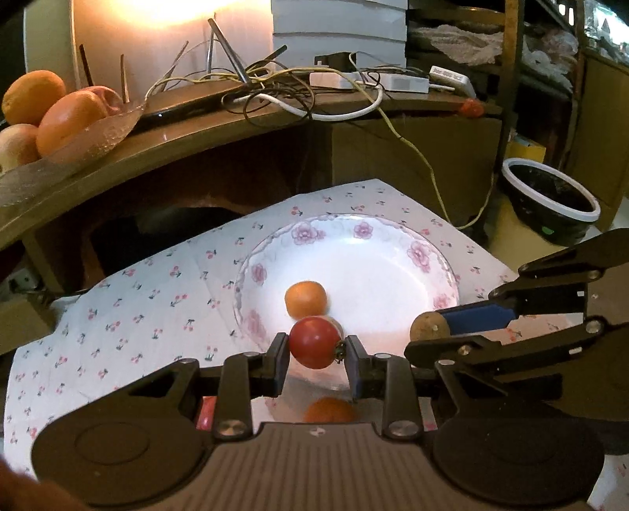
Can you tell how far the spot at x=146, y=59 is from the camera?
16.3 inches.
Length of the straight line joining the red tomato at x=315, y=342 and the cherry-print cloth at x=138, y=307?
8.4 inches.
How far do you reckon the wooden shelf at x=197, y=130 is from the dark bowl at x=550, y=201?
22.1 inches.
